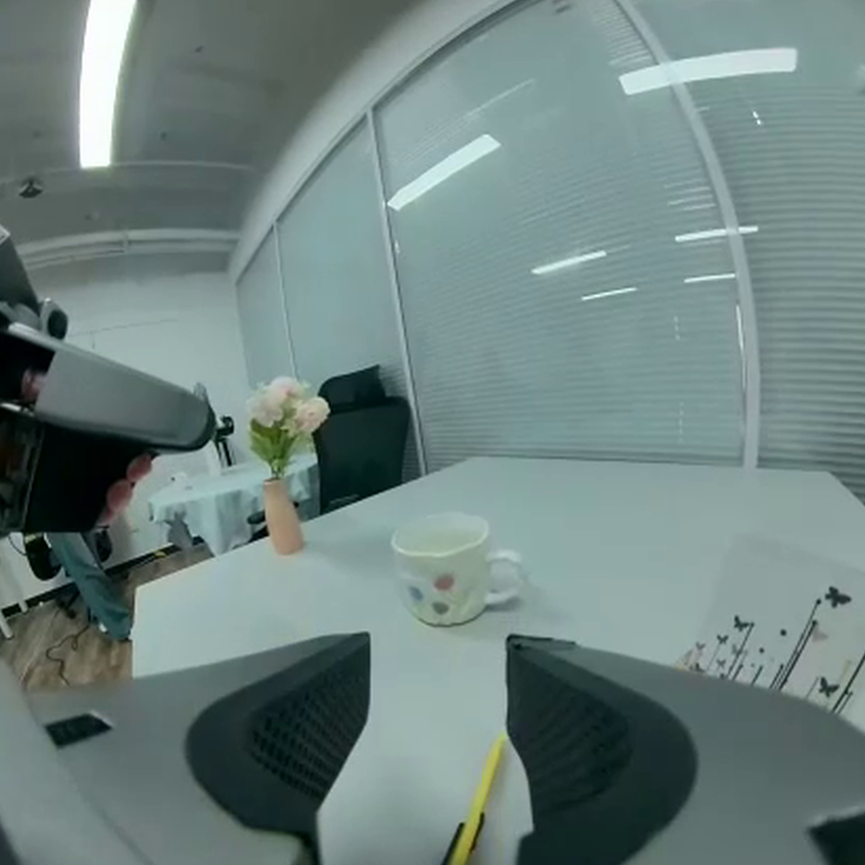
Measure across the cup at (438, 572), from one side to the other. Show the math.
Actual span ≈ 9.6 cm
Edges: (401, 591), (488, 547)
Apparent span = √((488 − 401)² + (591 − 547)²) = 97 px
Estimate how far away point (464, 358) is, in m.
1.052
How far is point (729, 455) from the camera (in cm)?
59.0
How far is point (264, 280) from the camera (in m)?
2.059
